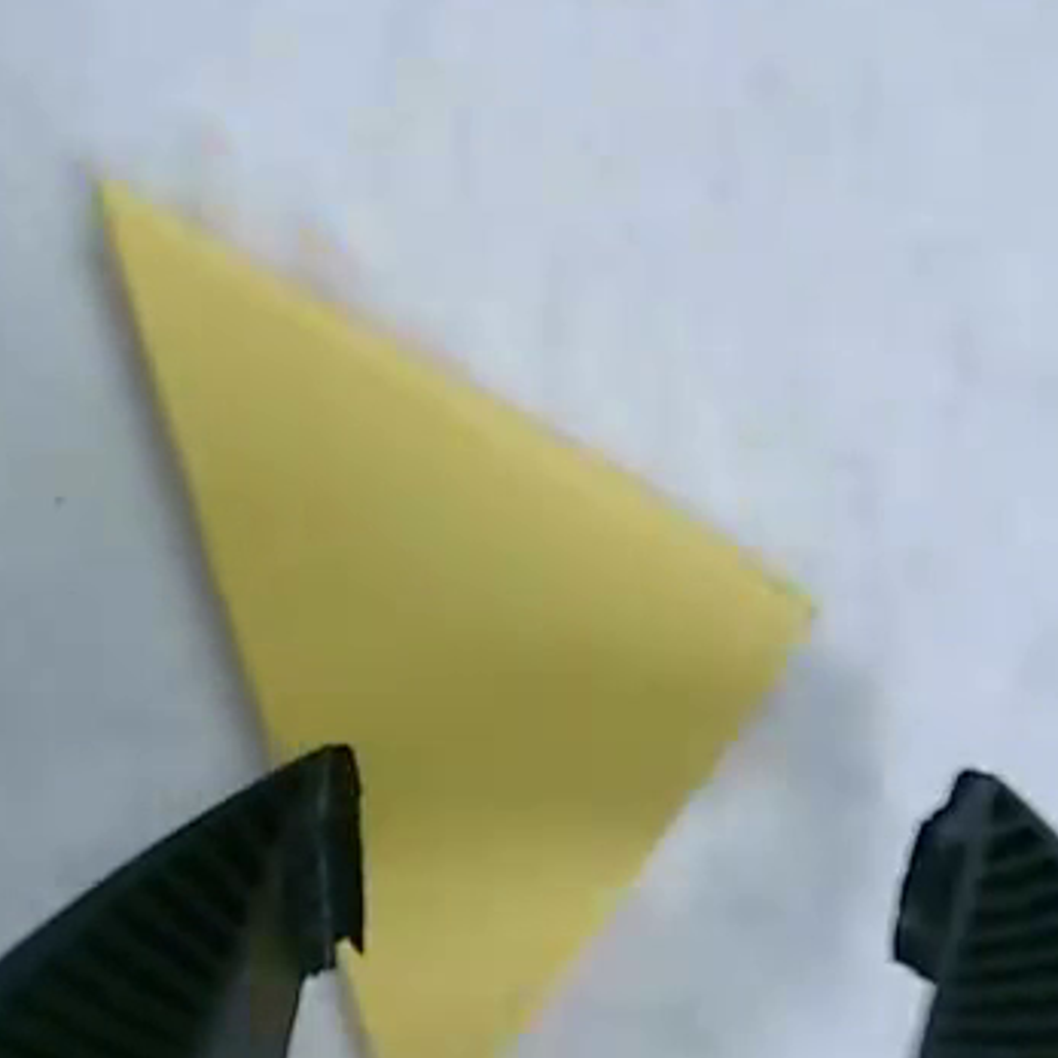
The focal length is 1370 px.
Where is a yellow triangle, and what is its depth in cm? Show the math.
Pixel: (468, 602)
Endpoints: (248, 680), (705, 528)
Size in the image = sqrt((705 - 248)^2 + (680 - 528)^2) = 482 px
Physical size ≈ 4.4 cm
Depth = focal length * physical size / size in the image = 1370 * 4.4 / 482 = 12.5 cm
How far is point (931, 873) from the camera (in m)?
0.115
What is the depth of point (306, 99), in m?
0.120
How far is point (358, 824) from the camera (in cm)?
12.4
